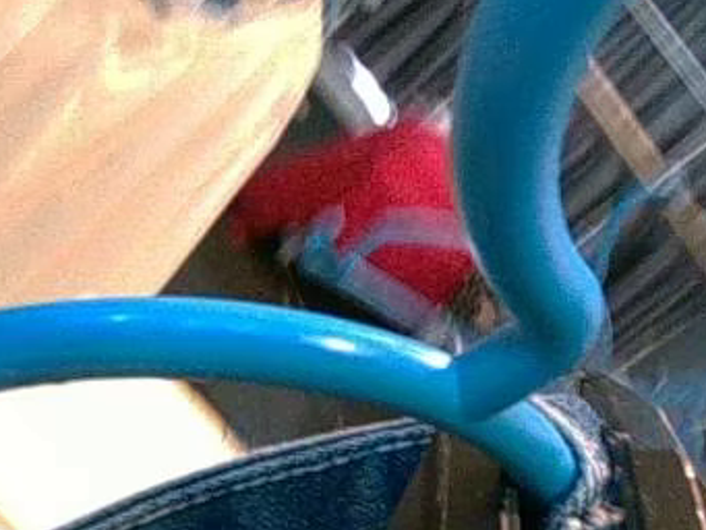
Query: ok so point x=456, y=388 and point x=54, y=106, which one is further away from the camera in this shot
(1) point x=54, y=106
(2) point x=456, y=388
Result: 1
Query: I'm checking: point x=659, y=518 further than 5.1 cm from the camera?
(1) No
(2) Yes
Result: 2
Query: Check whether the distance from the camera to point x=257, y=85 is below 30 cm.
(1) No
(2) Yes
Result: 1
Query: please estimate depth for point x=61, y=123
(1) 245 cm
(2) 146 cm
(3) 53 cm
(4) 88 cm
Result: 3
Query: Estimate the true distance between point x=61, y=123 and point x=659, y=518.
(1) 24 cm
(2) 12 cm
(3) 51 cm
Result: 3
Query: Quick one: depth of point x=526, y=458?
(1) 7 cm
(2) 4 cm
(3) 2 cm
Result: 1
